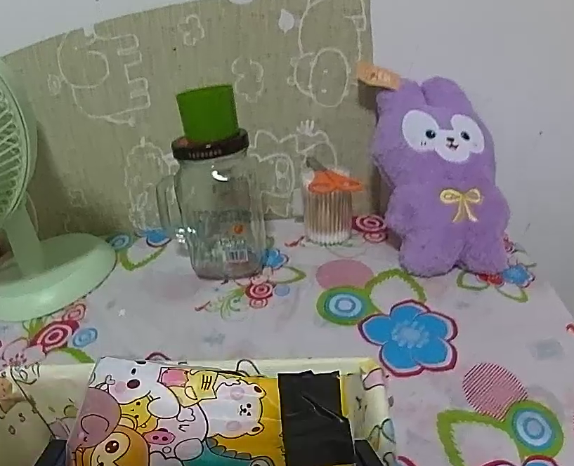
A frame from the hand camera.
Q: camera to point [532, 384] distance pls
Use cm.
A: The depth of point [532, 384] is 28.3 cm.
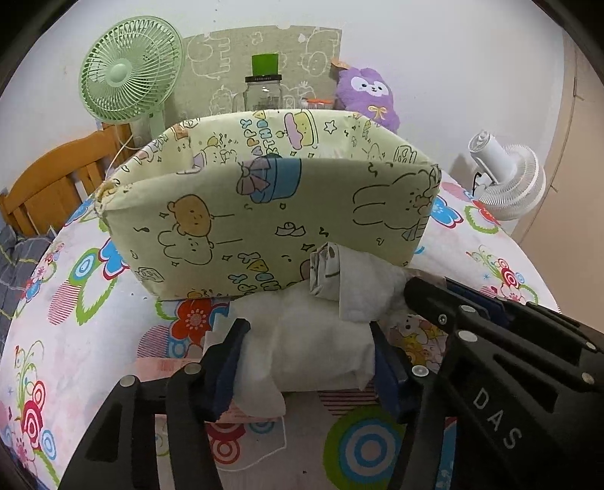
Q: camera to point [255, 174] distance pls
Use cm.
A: The depth of point [255, 174] is 9.6 cm.
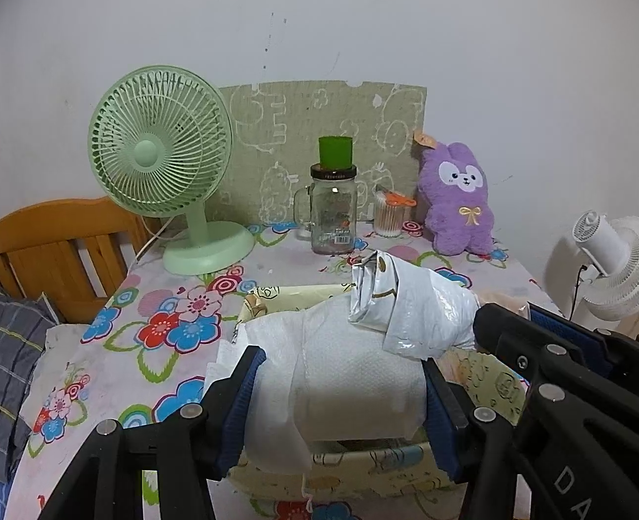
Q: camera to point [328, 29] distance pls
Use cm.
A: The depth of point [328, 29] is 43.6 cm.
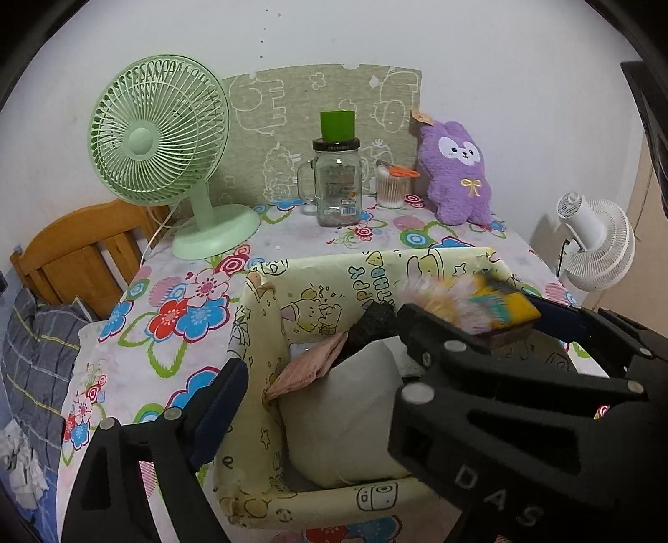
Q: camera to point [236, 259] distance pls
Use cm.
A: The depth of point [236, 259] is 36.1 cm.
